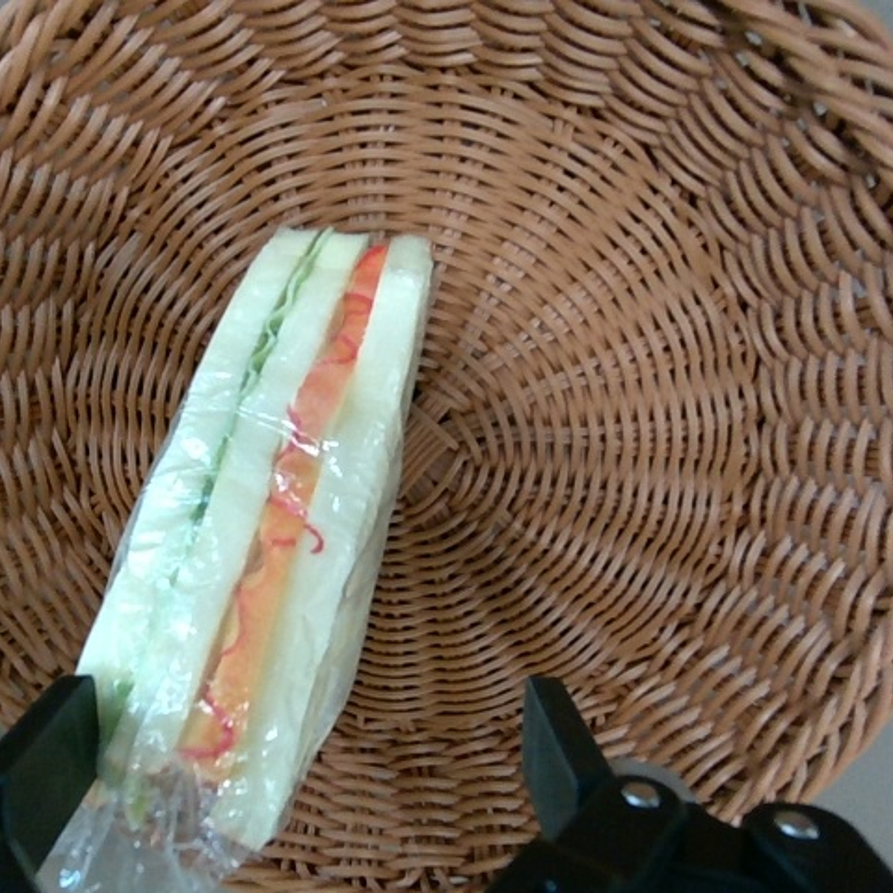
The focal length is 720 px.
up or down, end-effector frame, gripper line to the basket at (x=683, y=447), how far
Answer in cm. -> up 5
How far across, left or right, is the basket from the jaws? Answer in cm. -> right 11
